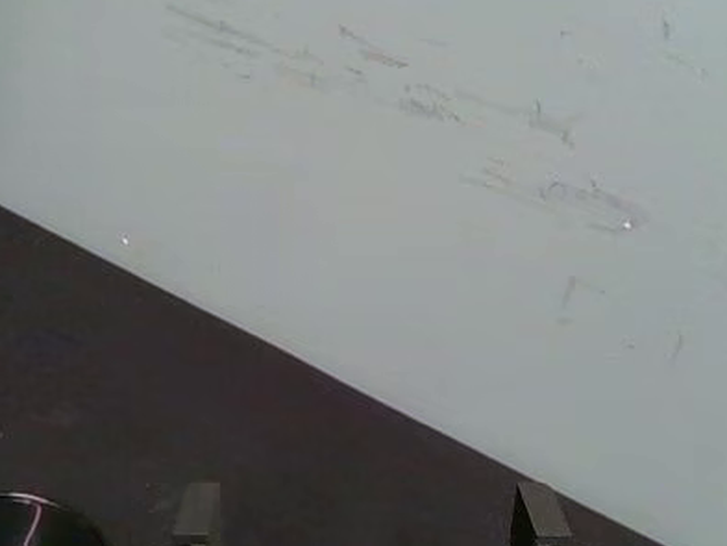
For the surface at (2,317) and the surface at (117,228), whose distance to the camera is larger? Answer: Of the surface at (2,317) and the surface at (117,228), the one with the larger depth is the surface at (117,228).
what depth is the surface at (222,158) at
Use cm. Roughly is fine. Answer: Seen from the camera, the surface at (222,158) lies at a depth of 42 cm.
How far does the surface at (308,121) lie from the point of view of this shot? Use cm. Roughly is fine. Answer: In camera coordinates, the surface at (308,121) has a depth of 40 cm.
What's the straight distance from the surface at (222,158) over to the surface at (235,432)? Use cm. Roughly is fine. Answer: The distance separating the surface at (222,158) and the surface at (235,432) is roughly 16 cm.
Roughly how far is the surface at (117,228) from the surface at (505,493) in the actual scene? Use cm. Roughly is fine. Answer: The surface at (505,493) lies at a distance from the surface at (117,228) of about 28 cm.
